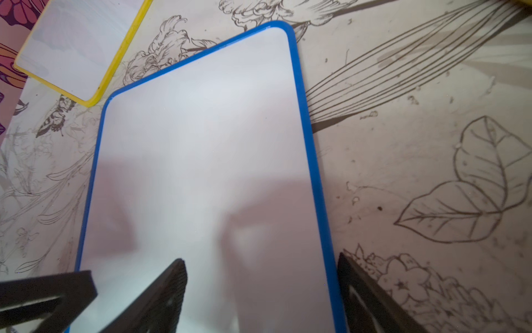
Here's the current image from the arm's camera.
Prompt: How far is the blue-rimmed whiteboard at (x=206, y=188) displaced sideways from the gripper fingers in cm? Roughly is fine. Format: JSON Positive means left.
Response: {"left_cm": 4}

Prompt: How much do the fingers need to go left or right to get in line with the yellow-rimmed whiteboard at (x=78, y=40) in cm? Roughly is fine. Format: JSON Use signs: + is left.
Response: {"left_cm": 27}

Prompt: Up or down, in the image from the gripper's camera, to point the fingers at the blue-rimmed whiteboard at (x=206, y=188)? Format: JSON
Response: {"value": "up"}

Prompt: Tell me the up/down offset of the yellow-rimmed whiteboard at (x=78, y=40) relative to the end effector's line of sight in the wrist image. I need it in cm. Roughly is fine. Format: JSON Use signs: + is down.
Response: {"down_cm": -12}

